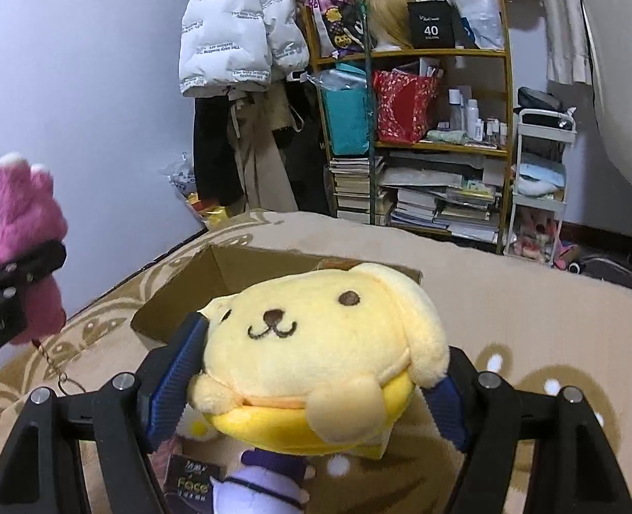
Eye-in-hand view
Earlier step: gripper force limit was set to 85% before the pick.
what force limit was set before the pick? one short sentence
The gripper force limit was set to 85%.
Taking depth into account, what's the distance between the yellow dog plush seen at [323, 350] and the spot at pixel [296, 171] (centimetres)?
About 125.2 cm
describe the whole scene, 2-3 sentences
A yellow dog plush sits between the jaws of the near gripper, in front of an open cardboard box on a beige patterned blanket. A pink fuzzy toy is by another dark gripper at the left edge. Behind are hanging clothes, a shelf with books, bags and bottles, and a small white trolley.
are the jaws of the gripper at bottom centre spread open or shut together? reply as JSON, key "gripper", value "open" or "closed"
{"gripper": "open"}
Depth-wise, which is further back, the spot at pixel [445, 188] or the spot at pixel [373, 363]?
The spot at pixel [445, 188]
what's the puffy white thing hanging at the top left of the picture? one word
jacket
